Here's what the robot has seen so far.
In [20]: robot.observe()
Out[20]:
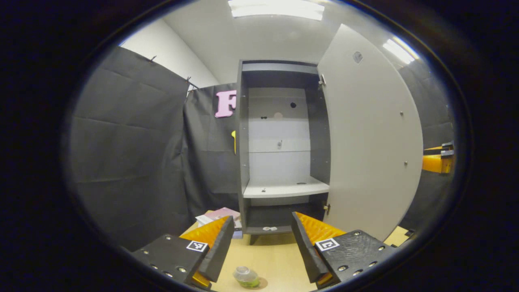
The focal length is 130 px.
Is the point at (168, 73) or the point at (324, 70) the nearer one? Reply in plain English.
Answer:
The point at (324, 70) sits closer.
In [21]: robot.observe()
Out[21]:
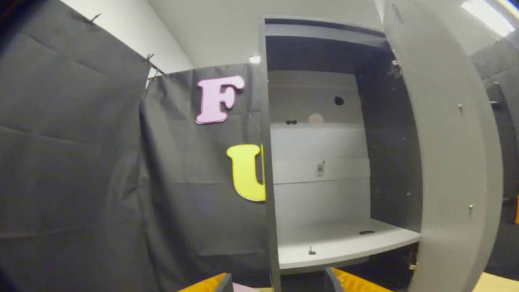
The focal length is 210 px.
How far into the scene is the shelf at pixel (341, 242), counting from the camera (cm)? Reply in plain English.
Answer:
It's 44.5 cm away.
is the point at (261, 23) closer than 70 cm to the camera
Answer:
Yes.
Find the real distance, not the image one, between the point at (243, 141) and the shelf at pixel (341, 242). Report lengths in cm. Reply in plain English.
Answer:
~76.4 cm
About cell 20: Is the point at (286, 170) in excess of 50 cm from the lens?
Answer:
Yes.
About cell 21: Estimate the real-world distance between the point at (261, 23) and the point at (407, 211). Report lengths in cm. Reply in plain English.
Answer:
Looks like 70.2 cm.
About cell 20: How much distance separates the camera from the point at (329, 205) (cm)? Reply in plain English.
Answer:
Estimated at 43.4 cm.
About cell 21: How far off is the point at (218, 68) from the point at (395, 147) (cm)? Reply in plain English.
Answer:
Somewhere around 115.5 cm.
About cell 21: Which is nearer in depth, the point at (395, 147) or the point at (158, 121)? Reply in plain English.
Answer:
Pretty sure it's the point at (395, 147).
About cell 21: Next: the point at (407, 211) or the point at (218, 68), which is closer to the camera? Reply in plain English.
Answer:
The point at (407, 211) sits closer.
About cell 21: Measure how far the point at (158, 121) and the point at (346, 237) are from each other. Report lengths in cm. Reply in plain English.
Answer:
That's roughly 111.2 cm.
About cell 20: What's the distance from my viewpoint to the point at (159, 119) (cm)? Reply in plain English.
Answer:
The camera is 83.9 cm from the point at (159, 119).
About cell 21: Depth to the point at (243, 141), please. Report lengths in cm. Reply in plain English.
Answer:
The camera is 107.9 cm from the point at (243, 141).
